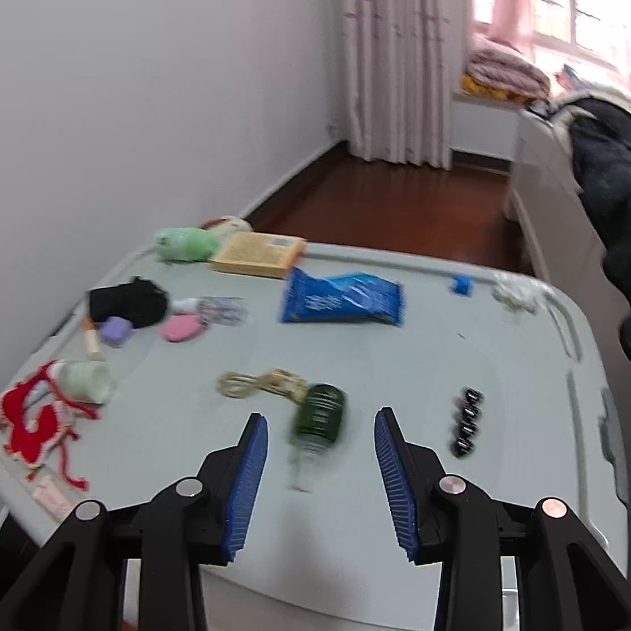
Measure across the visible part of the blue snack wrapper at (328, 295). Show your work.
True span ≈ 11.9 cm
Edges: (284, 295), (402, 297)
Span in the image = √((402 - 284)² + (297 - 295)²) = 118 px
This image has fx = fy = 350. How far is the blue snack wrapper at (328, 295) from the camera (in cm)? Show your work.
Depth = focal length × true span / span in the image = 350 × 11.9 / 118 = 35.3 cm
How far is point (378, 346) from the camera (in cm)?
32.3
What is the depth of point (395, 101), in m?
1.47
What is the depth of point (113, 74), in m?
0.49
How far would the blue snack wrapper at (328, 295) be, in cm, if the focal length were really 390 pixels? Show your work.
Depth = focal length × true span / span in the image = 390 × 11.9 / 118 = 39.3 cm
